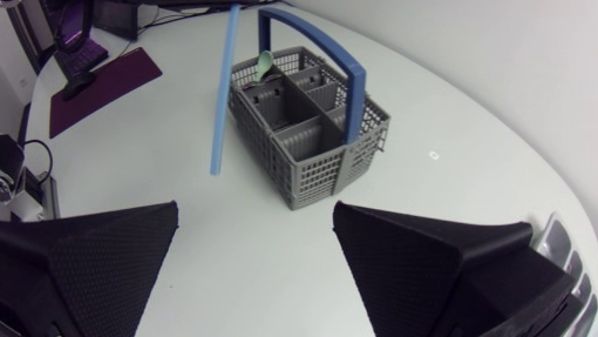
the spot at pixel column 204, row 49 range from camera ... 649 millimeters
viewer distance to the spot at pixel column 212, row 0 ... 134 millimeters
closest between the spot at pixel column 59, row 226 and the spot at pixel column 107, row 24 ... the spot at pixel column 59, row 226
distance from camera to the spot at pixel column 41, row 75 ... 630 millimeters
the spot at pixel column 101, row 78/the spot at pixel column 455, row 127 closer to camera ... the spot at pixel column 455, row 127
